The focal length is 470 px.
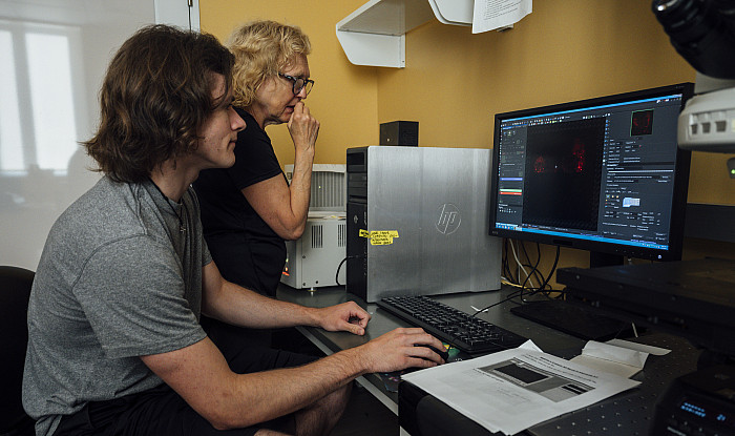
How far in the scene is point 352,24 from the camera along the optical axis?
2029 millimetres

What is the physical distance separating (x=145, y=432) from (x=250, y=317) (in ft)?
1.32

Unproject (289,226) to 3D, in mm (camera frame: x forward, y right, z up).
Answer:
(1298, -214, -23)

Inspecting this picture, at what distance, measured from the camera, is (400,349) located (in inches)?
33.9

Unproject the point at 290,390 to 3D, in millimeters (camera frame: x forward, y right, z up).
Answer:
(876, -143, -318)

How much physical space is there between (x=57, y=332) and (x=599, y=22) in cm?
142

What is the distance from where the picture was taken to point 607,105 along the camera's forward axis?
1.04 meters

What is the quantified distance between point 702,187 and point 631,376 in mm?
525

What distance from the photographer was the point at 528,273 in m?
1.49

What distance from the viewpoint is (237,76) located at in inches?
53.4

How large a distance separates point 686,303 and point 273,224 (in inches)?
38.8

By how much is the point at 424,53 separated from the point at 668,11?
1661 millimetres

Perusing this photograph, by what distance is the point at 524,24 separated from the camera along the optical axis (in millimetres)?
1473

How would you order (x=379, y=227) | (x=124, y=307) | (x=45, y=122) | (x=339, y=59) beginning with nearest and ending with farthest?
(x=124, y=307) < (x=379, y=227) < (x=45, y=122) < (x=339, y=59)

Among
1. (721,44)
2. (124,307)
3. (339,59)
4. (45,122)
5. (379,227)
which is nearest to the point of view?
(721,44)

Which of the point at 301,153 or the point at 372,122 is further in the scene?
the point at 372,122

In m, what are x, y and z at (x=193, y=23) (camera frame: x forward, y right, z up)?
(1.99, -0.73, 0.81)

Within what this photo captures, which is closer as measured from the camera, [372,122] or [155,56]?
[155,56]

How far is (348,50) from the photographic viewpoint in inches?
83.7

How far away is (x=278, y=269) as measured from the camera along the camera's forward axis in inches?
53.0

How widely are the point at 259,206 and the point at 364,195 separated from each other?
282 mm

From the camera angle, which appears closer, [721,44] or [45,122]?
[721,44]

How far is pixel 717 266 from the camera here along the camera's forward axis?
692 mm
